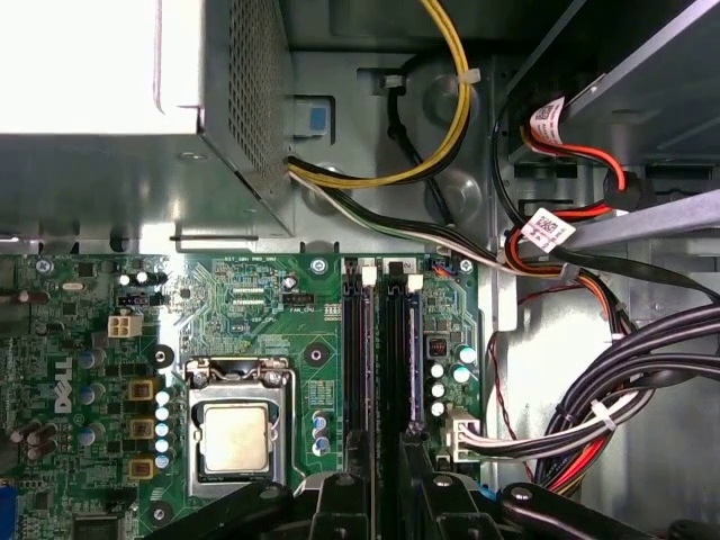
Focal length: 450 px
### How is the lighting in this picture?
It is uneven, with strong glare washing out the metal box at the upper left while other areas are quite dark.

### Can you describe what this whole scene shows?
This is a view inside an open desktop computer, with a green Dell motherboard at the lower left and a grey metal power supply above it. Bundles of black, yellow, red and white cables run across the metal case towards the right. Black gripper fingers reach in from the bottom edge, near the memory slots.

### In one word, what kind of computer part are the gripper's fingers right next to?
Memory

### Can you tell how far the grey perforated power-supply box located at (136, 147) is from the camera?
Estimated at 3.4 in.

